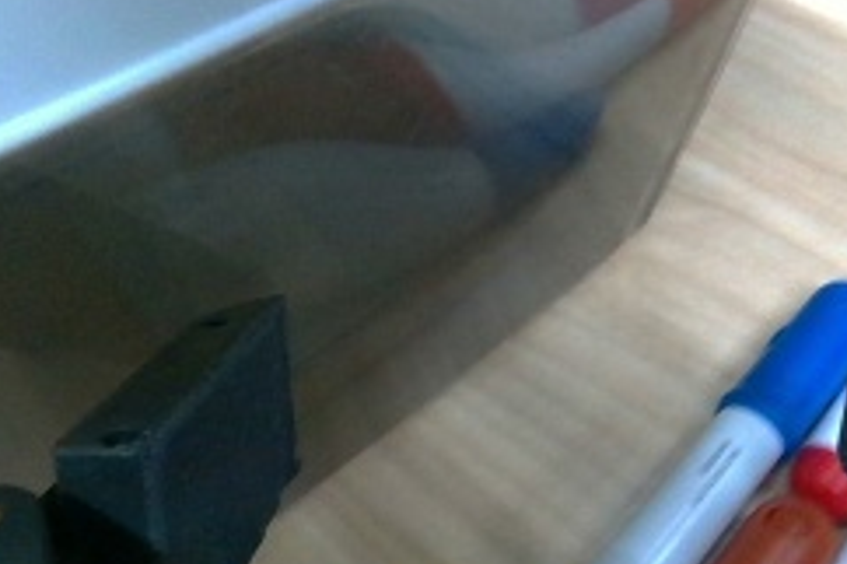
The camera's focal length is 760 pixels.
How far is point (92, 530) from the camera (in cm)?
6.2
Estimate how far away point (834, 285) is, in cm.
17.2
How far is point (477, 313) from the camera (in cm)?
15.6
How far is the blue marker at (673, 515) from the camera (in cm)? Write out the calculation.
Real span ≈ 1.3 cm
Edge pixels: (651, 497), (708, 544)
Apparent span = sqrt((708 - 651)^2 + (544 - 497)^2) = 74 px
Depth = focal length * real span / apparent span = 760 * 1.3 / 74 = 13.4 cm
